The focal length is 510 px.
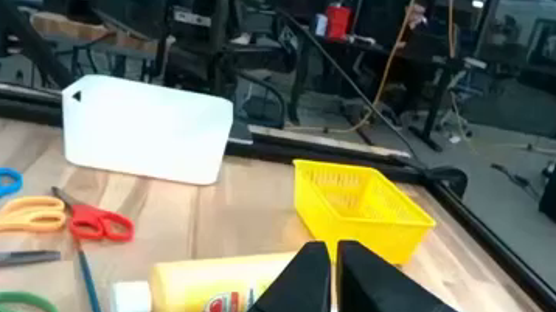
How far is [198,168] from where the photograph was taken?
601 millimetres

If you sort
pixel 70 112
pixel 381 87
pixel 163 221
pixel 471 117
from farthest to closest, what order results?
pixel 471 117 > pixel 381 87 > pixel 70 112 > pixel 163 221

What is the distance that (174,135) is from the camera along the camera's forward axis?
58.3cm

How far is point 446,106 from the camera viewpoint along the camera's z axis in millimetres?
4826

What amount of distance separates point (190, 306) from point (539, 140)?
5450 millimetres

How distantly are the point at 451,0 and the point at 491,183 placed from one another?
159.7cm

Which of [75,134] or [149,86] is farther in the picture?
[149,86]

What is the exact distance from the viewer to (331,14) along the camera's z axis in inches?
156.81

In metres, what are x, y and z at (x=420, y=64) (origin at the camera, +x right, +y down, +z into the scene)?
(1.253, -0.805, 4.476)

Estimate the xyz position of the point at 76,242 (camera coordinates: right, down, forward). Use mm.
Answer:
(-175, 76, 442)

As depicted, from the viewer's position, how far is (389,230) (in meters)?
0.488

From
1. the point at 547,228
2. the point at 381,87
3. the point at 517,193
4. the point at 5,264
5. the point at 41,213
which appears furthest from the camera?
the point at 381,87

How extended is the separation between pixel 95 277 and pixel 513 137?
516.9 centimetres

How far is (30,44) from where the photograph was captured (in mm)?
675

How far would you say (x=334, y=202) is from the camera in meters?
0.622

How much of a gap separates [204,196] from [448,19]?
427.6 centimetres

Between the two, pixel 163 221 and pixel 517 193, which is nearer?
pixel 163 221

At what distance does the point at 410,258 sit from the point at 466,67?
4.391 m

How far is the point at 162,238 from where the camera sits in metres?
0.478

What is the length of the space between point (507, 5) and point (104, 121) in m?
4.713

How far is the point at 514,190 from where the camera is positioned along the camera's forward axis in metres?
3.988

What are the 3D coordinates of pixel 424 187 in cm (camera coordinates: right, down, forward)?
(23.1, 4.9, 79.2)

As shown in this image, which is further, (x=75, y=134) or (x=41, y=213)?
(x=75, y=134)
